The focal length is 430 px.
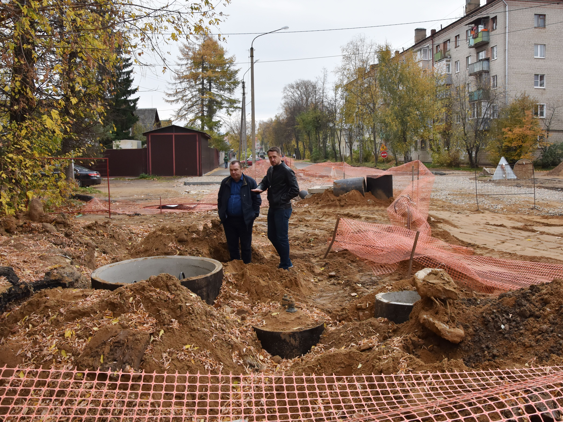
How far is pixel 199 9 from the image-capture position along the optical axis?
6881 mm

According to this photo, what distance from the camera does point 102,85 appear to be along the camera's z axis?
9863 millimetres

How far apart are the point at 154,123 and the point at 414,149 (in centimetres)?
3221

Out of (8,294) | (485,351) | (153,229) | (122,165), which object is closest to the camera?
(485,351)

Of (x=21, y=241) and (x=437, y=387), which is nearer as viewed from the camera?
(x=437, y=387)

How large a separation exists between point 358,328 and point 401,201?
7.55 m

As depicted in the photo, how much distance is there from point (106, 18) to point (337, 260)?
535 centimetres

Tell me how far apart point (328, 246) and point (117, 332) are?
5.24m

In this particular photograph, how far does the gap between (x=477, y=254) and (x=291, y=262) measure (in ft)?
10.9

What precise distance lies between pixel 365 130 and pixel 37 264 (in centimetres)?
5101

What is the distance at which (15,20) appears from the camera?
20.3 ft

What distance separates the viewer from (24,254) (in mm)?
5465

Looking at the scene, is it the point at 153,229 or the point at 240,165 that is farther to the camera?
the point at 153,229

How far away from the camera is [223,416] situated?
8.95 feet

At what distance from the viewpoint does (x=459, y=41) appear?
44006mm

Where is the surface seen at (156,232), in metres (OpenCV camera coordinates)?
(-2.05, 0.35, 7.06)

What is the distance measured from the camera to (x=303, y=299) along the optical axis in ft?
18.3

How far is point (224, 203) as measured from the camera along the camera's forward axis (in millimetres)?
6215

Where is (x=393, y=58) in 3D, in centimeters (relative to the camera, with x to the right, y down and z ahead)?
(1020, -1394, 3923)

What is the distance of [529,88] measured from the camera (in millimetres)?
36431

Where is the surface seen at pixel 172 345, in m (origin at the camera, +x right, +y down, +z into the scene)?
(-0.83, 1.03, 3.28)

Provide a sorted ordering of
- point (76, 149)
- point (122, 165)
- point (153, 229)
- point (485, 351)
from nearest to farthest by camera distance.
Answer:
point (485, 351)
point (153, 229)
point (76, 149)
point (122, 165)

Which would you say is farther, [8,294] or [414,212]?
[414,212]
